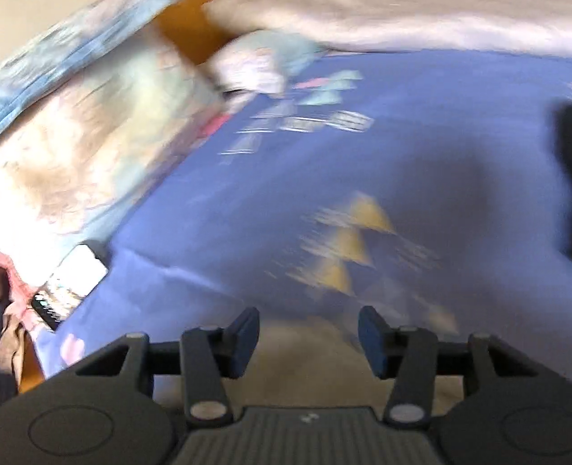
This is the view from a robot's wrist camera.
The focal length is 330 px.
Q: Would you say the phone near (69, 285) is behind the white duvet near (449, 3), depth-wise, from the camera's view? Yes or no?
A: no
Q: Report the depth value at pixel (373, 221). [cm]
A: ~34.1 cm
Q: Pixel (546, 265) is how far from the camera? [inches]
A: ~8.7 in
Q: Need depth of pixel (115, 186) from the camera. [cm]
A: ~58.5 cm
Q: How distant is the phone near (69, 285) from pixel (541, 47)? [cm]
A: ~96.8 cm
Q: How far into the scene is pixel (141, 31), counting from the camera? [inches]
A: ~24.0 in
